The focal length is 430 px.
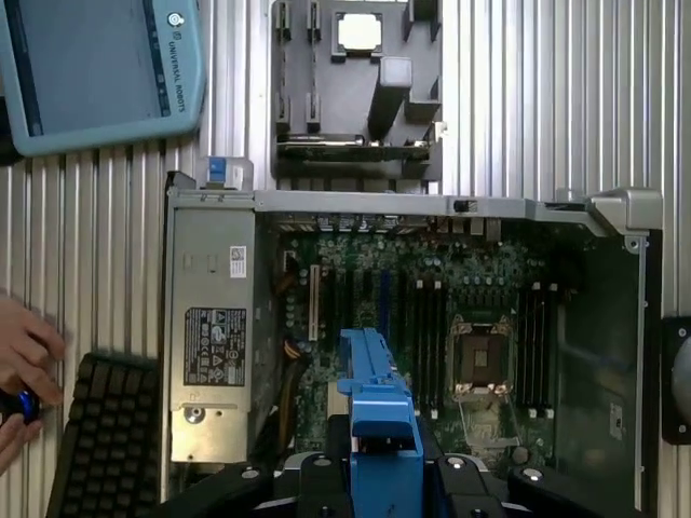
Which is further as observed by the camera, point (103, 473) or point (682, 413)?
point (682, 413)

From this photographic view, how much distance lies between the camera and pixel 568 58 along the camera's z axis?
20.58 inches

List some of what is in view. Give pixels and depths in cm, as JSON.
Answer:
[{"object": "keyboard", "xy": [108, 444], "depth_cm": 47.5}, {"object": "motherboard", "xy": [432, 325], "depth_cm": 49.5}, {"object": "teach pendant", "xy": [96, 65], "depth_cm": 47.8}]

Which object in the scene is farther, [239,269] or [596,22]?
[596,22]

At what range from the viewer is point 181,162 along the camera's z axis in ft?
1.66

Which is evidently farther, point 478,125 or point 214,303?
point 478,125

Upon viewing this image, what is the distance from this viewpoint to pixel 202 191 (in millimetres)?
345

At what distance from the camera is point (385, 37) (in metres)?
0.51

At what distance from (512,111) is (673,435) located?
0.45 meters

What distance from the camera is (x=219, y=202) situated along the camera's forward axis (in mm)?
342

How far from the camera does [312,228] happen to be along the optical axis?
1.495ft

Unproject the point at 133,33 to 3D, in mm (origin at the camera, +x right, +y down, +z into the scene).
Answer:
(-240, -261, 477)

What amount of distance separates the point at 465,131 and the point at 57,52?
48.2cm

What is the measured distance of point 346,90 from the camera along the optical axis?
509 millimetres

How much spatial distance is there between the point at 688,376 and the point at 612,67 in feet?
1.27

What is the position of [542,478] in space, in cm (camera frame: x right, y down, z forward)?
(4.6, 5.0, 9.8)

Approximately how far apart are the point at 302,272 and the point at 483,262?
0.690 feet

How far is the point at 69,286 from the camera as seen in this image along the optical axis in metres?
0.51
